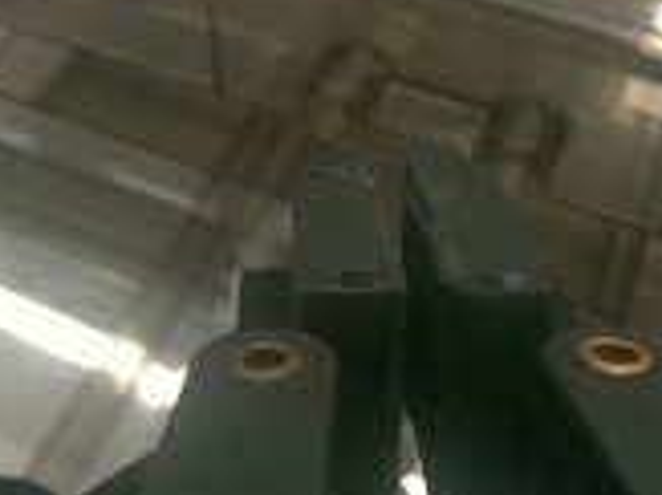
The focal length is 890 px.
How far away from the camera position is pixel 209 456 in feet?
0.21

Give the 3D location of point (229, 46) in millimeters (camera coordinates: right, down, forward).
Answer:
(-15, -30, 131)

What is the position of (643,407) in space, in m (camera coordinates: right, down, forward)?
(0.024, 0.012, 0.068)

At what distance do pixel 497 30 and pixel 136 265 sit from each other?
12.0 cm

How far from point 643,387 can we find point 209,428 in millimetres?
34

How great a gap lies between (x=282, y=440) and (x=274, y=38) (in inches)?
2.98

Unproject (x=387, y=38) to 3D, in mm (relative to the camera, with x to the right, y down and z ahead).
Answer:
(8, -28, 119)

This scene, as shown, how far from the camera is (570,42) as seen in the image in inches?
4.31

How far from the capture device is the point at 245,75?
13.0 cm

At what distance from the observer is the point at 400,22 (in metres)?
0.12

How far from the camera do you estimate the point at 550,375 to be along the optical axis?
0.07 metres

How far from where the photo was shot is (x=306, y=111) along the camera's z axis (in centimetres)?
12.3

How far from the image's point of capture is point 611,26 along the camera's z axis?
10.7 cm

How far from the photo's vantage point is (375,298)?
3.14 inches

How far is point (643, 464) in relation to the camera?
0.06 metres
